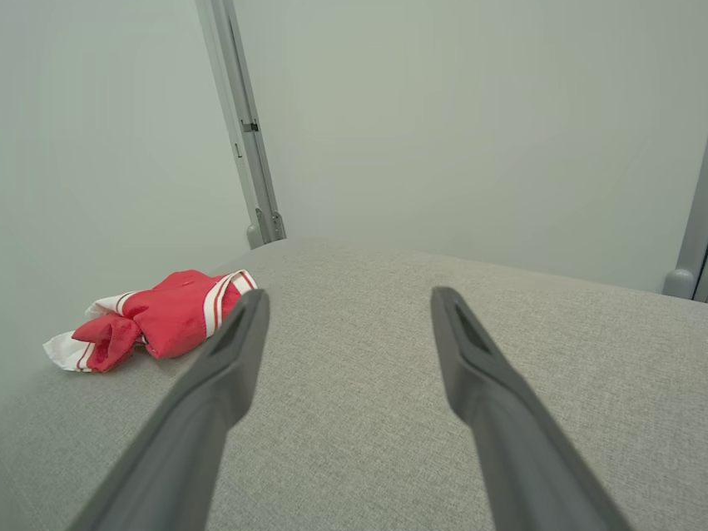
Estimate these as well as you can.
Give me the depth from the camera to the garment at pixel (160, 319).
Roughly 40.5 centimetres.
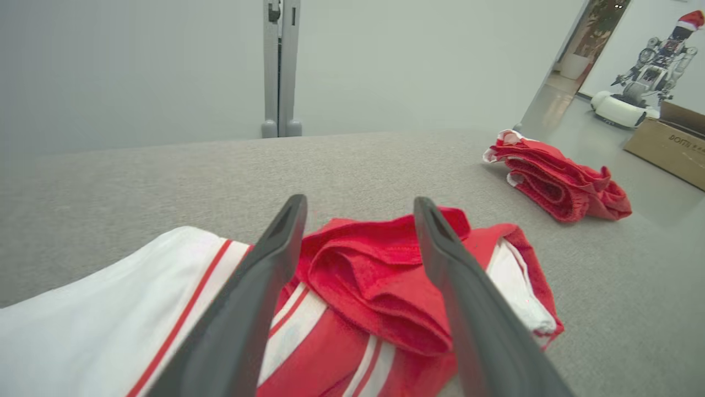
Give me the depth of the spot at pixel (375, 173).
Roughly 33.8 centimetres.
